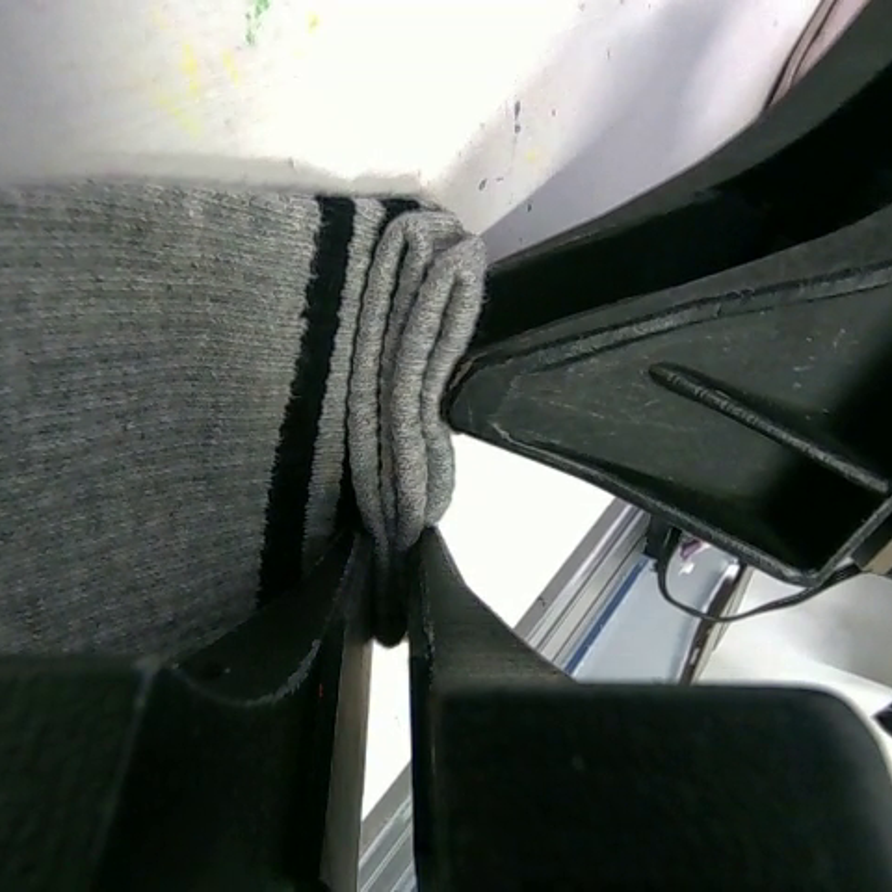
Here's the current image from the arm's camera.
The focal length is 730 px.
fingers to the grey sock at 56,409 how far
7 centimeters
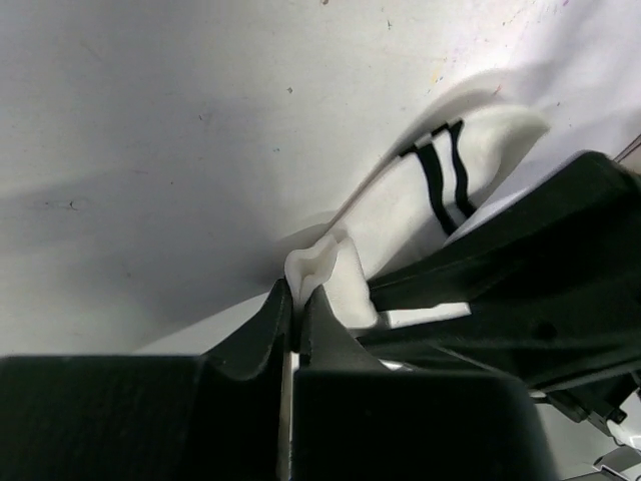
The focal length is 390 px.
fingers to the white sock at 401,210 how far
5 centimeters
